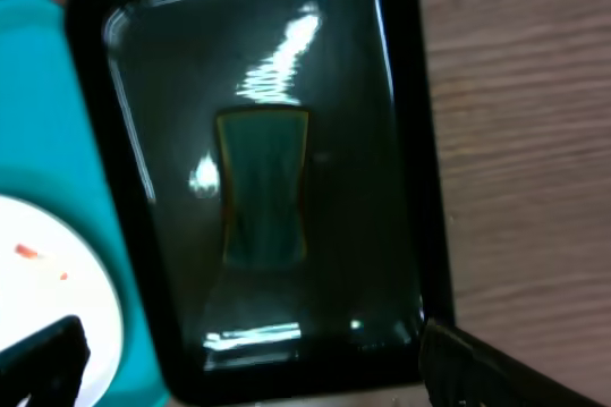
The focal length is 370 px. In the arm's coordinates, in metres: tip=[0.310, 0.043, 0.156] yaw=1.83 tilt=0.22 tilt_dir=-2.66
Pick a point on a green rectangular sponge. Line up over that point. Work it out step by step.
Green rectangular sponge: pixel (261, 187)
Where the gripper would land: (264, 205)
Offset right in the image ≈ -0.002 m
Offset up in the image ≈ 0.012 m
Image right, in the arm's axes = (cos(yaw), sin(yaw)) = (cos(1.83), sin(1.83)) = (-0.256, 0.967)
Image up, in the arm's axes = (-sin(yaw), cos(yaw)) = (-0.967, -0.256)
Move = offset right × image right + offset up × image up = -0.002 × (-0.256, 0.967) + 0.012 × (-0.967, -0.256) = (-0.011, -0.005) m
Goal = tip + move = (0.310, 0.043) + (-0.011, -0.005) = (0.299, 0.038) m
Length of the move = √((-0.011)² + (-0.005)²) = 0.012 m
Lined up already (within 0.02 m)? 0.012 < 0.02, so yes
